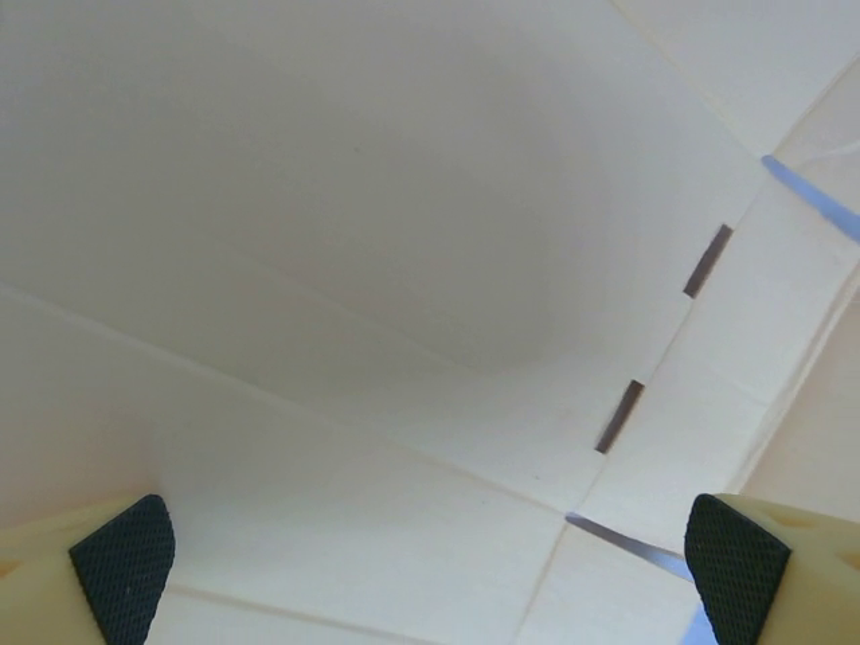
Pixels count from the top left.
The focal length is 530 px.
* **Vertical direction from the gripper's centerline to the pale card at [403, 269] in wrist view:** Up
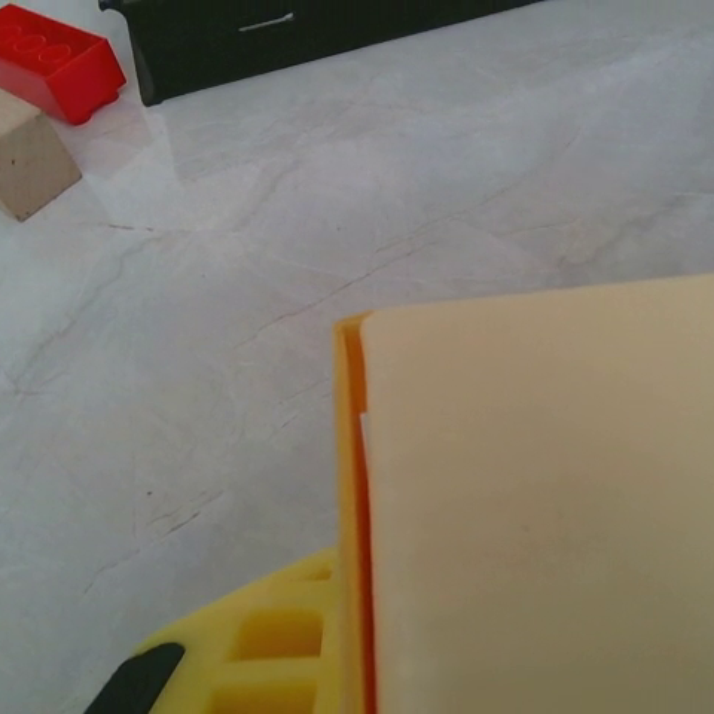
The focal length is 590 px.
* **Vertical direction from the gripper's centerline to the red block at [40, 60] in wrist view:** Up
